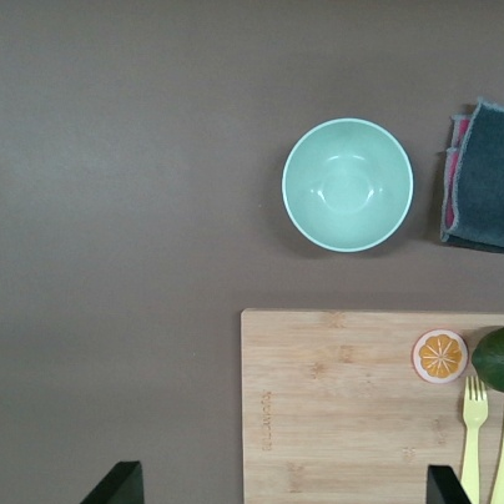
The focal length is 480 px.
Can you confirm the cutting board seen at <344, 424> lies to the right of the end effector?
yes
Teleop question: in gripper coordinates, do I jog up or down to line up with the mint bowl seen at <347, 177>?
up
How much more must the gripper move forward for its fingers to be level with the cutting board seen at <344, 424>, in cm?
approximately 35 centimeters
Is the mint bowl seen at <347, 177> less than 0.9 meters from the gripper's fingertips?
yes
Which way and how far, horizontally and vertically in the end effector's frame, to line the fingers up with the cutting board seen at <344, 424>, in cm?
4 centimeters right / 11 centimeters down
